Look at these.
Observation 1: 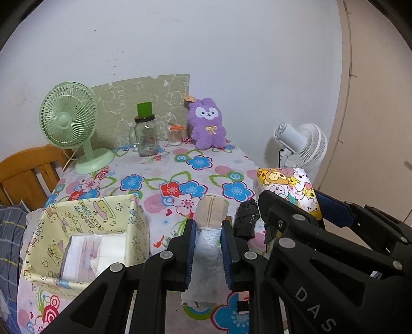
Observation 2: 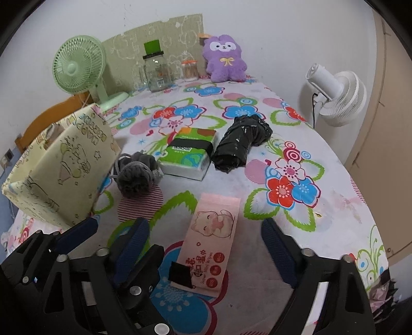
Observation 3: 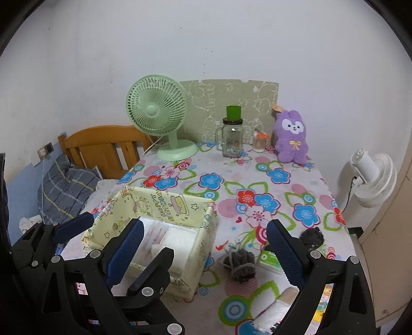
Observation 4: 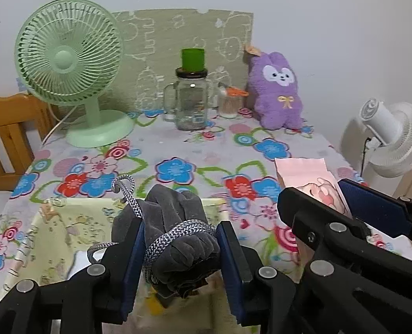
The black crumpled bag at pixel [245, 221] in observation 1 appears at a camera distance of 11.3 inches.
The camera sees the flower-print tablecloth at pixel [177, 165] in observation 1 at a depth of 20.2 inches.
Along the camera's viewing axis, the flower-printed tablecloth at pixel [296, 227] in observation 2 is 5.0 inches out.
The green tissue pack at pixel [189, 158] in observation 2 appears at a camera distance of 6.8 inches.
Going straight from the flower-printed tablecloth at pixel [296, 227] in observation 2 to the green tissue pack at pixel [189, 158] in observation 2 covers 5.2 inches.
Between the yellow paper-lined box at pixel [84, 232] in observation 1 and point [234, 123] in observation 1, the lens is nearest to the yellow paper-lined box at pixel [84, 232] in observation 1.
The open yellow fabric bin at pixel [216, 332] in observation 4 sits 7.7 inches from the camera.
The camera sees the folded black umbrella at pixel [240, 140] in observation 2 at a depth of 6.9 inches.
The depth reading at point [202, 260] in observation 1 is 3.7 inches.
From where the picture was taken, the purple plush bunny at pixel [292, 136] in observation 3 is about 20.0 inches away.
